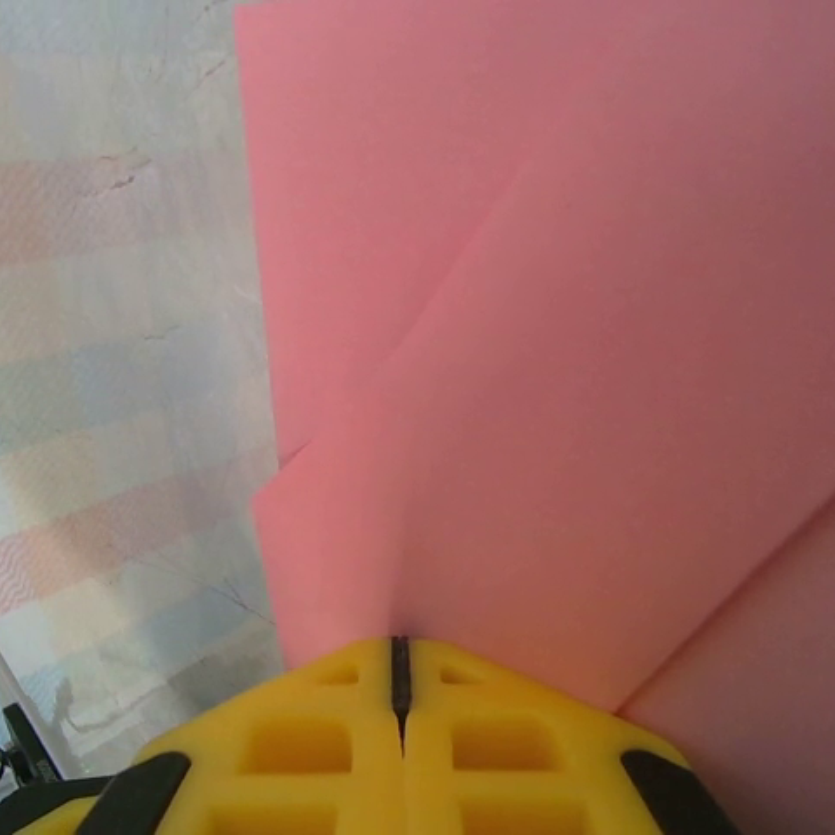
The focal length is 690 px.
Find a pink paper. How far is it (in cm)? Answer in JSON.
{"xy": [701, 312], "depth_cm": 5.1}
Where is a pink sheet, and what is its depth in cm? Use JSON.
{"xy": [395, 113], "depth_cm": 6.7}
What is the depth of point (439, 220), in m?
0.068
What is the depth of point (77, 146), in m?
0.126
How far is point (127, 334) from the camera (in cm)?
13.6
